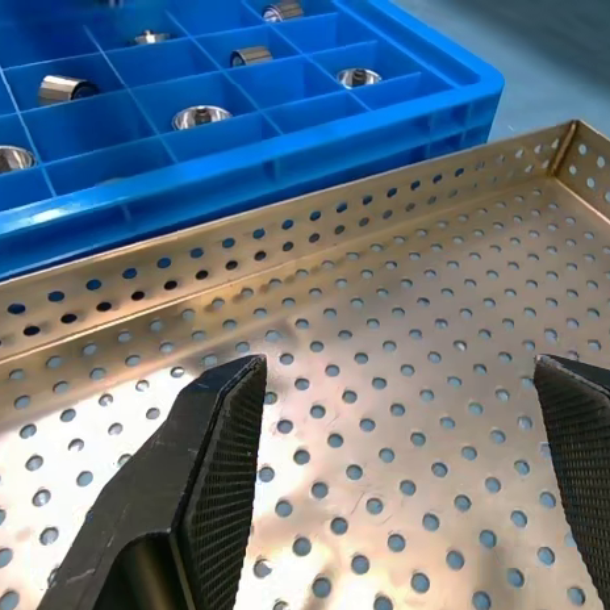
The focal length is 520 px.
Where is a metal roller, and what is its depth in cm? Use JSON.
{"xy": [58, 88], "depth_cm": 28.6}
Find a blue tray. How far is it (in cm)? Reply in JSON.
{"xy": [429, 117], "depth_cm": 26.5}
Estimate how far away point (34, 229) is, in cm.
19.3
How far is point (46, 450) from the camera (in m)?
0.192
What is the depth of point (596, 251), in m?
0.283
